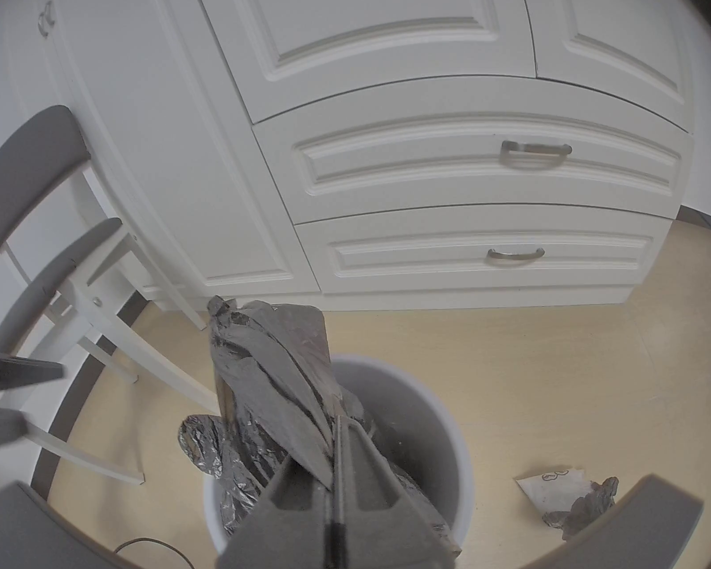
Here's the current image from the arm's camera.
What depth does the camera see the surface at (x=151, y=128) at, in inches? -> 10.7
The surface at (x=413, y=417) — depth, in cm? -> 19.1
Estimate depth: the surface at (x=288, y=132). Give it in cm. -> 29.2
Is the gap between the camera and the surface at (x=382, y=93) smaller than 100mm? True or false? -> false
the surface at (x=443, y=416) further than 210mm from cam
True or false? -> false
